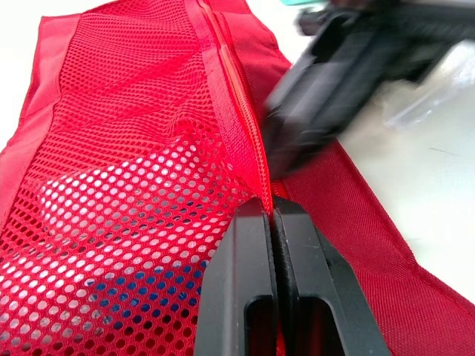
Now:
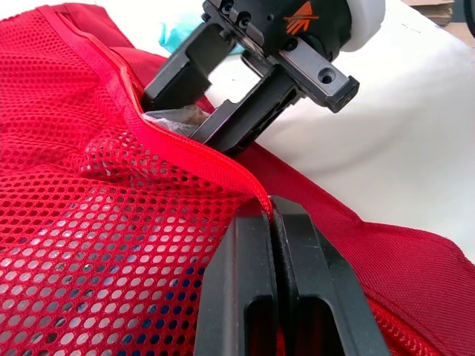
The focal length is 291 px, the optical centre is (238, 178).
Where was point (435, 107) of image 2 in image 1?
out of view
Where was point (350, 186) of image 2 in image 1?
[421, 134]
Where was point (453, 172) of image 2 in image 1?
out of view
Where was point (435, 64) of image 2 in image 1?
out of view
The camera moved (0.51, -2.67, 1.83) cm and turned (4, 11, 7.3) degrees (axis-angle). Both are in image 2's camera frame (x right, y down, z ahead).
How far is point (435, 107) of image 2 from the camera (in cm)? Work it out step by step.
Same point in image 1: out of view, so can't triangulate
Estimated depth ≈ 18.3 cm
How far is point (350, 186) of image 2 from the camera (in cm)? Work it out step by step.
Same point in image 1: (421, 134)
Lens distortion: small
Corrected for the turn = (421, 134) rotated by (-4, -11, -7.3) degrees = (345, 140)
Shift in y = 140 − 186 = -46 px
Pixels from centre = 140 − 178 = -38 px
Depth = (focal length × move down − pixels from centre × move ahead) / shift = (291 × (-2.67) − (-38) × 1.83) / (-46) = (-776.97 − (-69.54)) / (-46) = -707.43 / (-46) = 15.4 cm
